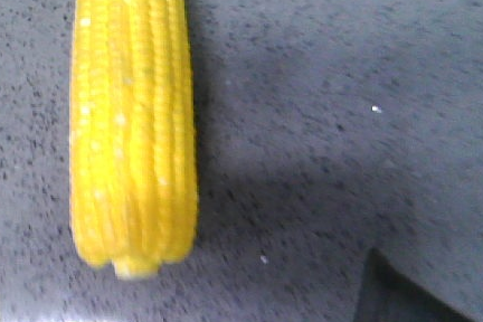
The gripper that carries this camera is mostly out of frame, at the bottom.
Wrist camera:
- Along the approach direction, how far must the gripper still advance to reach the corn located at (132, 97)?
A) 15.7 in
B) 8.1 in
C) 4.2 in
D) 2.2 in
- C)
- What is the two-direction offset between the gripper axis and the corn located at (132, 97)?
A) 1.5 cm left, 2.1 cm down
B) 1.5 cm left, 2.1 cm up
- B)
